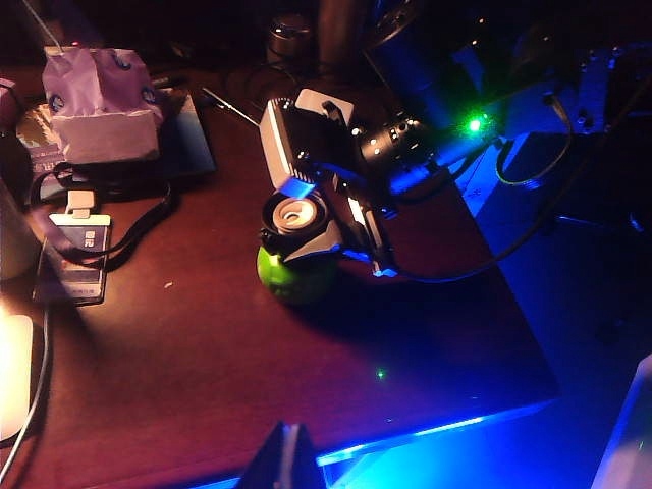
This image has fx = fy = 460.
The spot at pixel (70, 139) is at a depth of 49cm.
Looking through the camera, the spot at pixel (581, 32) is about 30cm away.
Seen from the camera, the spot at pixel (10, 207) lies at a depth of 41cm.
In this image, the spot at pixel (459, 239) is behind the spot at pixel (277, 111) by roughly 25cm.
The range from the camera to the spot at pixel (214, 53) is 70cm.
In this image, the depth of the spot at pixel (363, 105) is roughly 70cm.
